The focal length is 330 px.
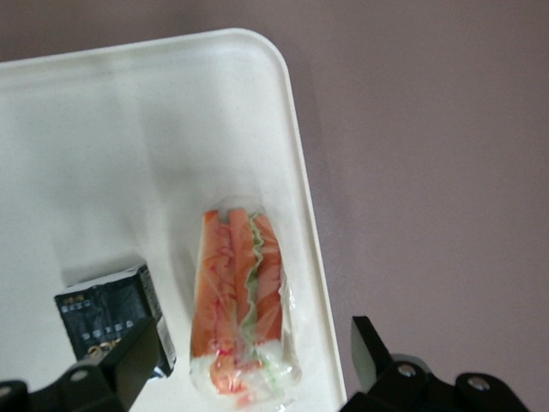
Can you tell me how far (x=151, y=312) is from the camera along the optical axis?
21.3 centimetres

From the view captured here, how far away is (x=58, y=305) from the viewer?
20.4 centimetres

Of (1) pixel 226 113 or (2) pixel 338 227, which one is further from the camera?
(2) pixel 338 227

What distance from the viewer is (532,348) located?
0.285 meters

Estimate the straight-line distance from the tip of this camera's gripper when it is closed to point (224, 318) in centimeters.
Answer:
2.0

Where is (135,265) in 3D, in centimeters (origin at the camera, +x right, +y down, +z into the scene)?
(-10.1, 4.2, 23.3)

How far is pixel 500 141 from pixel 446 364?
0.189 m

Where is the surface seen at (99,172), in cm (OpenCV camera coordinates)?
(-12.2, -2.3, 22.4)

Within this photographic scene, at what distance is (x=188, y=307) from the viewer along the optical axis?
0.791 feet

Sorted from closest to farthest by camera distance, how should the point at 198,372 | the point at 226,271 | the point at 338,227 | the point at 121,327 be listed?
the point at 198,372
the point at 226,271
the point at 121,327
the point at 338,227

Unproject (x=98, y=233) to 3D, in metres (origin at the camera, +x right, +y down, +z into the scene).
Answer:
(-0.125, 0.018, 0.228)

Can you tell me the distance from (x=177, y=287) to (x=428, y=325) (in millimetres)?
202

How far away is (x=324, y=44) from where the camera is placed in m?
0.235

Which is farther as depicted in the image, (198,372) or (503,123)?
(503,123)

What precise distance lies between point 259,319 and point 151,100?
0.161 m

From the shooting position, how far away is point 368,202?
25.1cm

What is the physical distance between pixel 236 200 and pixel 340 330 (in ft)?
0.432

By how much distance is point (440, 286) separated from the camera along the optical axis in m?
0.267

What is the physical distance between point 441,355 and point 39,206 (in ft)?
1.074

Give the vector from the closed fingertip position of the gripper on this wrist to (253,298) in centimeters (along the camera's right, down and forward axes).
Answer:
(-0.3, -0.6, 1.7)

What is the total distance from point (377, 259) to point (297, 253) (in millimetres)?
65

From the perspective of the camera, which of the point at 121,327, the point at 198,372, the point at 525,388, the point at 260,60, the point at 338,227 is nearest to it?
the point at 198,372

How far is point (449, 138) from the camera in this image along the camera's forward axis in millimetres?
254

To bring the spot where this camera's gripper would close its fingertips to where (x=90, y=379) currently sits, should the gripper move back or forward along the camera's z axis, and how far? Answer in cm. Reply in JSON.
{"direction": "back", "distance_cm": 6.1}

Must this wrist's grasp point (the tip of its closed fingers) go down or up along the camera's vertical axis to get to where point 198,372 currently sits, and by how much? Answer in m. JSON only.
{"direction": "down", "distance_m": 0.028}

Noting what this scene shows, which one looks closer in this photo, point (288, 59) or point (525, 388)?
point (288, 59)

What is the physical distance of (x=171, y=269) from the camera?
23.7 cm
